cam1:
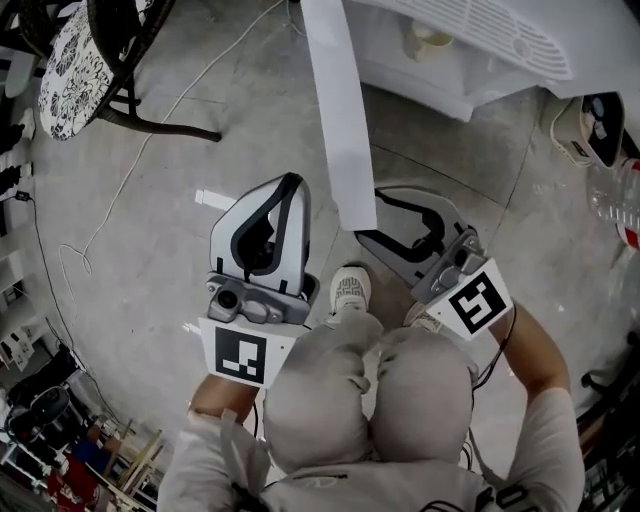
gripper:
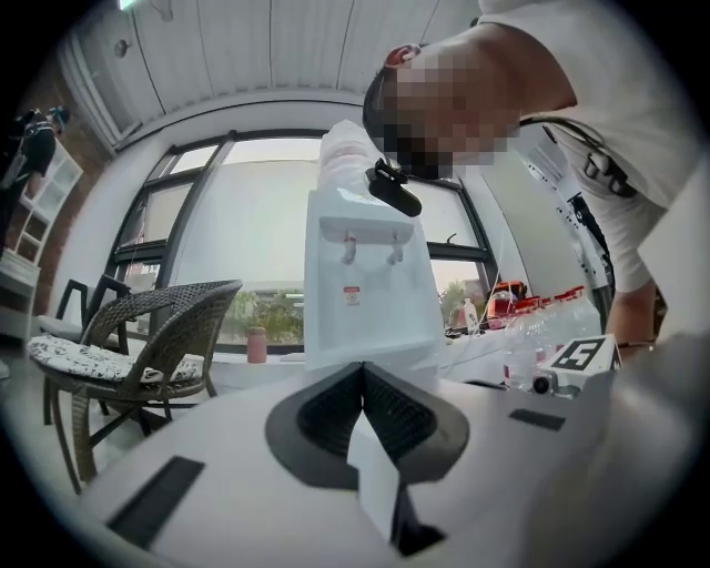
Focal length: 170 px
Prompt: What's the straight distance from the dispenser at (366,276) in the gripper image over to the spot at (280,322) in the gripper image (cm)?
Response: Approximately 73.8 centimeters.

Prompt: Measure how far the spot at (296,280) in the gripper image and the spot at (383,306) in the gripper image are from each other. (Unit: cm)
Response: Approximately 76.8 centimeters.

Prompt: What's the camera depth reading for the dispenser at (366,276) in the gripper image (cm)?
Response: Approximately 37.2 centimeters.

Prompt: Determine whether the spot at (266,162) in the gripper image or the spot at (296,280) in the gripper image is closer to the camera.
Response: The spot at (296,280) in the gripper image.

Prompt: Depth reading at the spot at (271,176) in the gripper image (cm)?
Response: Approximately 118.7 centimeters.

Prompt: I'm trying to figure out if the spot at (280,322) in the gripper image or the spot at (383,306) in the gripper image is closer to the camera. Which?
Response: The spot at (383,306) in the gripper image.

